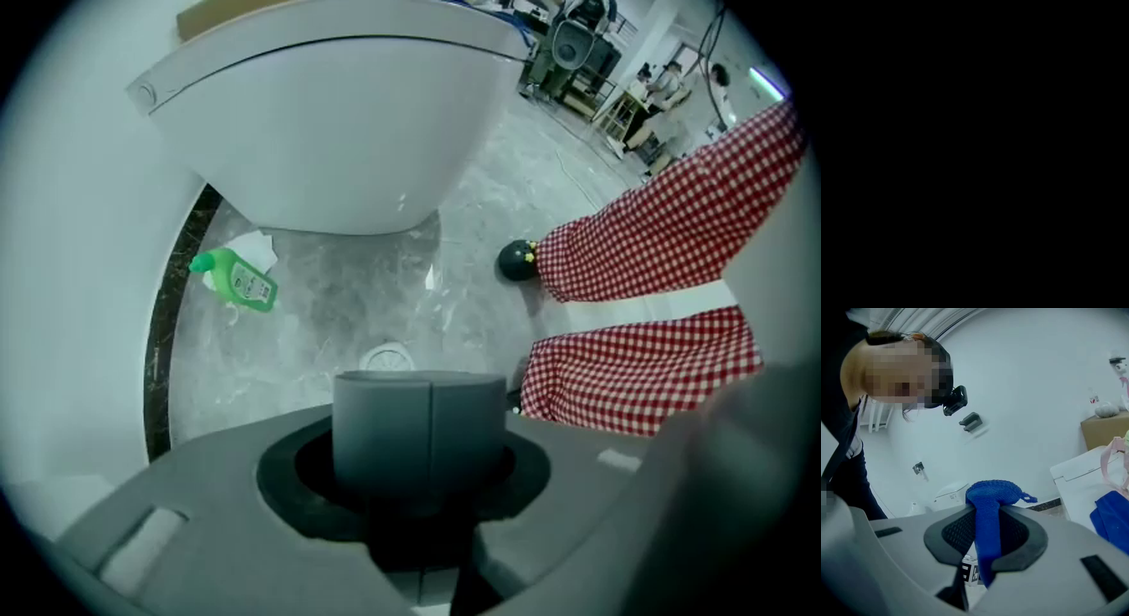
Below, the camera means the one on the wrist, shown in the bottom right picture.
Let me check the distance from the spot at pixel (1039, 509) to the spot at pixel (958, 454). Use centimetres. 101.1 centimetres
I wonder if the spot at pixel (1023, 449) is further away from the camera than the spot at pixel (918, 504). no
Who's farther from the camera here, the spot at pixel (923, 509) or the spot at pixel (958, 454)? the spot at pixel (923, 509)
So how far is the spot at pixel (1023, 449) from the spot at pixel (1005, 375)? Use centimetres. 64.2 centimetres
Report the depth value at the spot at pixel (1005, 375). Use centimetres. 54.1 centimetres
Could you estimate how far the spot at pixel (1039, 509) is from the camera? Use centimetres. 71.3 centimetres
